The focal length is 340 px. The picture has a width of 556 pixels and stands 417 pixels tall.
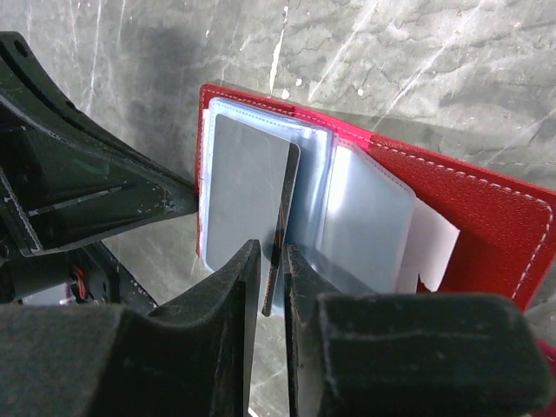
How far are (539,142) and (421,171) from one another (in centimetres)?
3.2

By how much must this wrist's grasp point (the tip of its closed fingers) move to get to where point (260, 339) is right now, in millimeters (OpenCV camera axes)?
(-11, 61, 49)

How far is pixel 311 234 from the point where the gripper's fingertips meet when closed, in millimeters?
18

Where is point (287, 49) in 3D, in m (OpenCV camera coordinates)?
(0.001, -0.065, 0.141)

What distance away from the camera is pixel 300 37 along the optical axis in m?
0.136

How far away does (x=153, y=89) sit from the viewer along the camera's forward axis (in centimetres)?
21.2

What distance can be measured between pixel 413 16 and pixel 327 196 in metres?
0.066

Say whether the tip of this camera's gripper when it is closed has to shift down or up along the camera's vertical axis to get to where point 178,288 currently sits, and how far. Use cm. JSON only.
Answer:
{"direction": "down", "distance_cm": 4.4}

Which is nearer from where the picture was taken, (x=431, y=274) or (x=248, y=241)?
(x=431, y=274)

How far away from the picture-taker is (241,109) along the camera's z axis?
0.486ft

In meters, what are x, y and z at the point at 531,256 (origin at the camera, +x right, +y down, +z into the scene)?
(0.072, 0.015, 0.098)

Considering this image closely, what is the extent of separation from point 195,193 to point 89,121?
66 millimetres

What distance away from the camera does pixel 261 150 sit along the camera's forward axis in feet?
0.472

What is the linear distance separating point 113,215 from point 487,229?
0.175m

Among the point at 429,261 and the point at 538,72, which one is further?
the point at 429,261

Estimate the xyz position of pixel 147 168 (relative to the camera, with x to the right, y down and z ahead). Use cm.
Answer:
(-7.2, -2.0, 17.9)

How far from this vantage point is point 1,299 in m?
0.308

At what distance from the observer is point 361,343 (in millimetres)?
31

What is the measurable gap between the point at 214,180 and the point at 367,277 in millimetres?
87

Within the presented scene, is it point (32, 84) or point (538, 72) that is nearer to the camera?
point (538, 72)

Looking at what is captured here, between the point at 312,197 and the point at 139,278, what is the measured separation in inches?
8.56

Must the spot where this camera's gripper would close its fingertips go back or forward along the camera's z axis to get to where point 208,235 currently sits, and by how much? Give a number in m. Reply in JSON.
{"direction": "forward", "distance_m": 0.034}

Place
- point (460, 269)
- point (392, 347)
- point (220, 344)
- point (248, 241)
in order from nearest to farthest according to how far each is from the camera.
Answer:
1. point (392, 347)
2. point (220, 344)
3. point (460, 269)
4. point (248, 241)

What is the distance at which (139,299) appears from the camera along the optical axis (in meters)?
0.300

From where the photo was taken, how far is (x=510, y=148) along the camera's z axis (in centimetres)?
9.8

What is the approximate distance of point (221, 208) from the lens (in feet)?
0.557

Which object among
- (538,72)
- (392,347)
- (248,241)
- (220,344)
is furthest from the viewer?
(248,241)
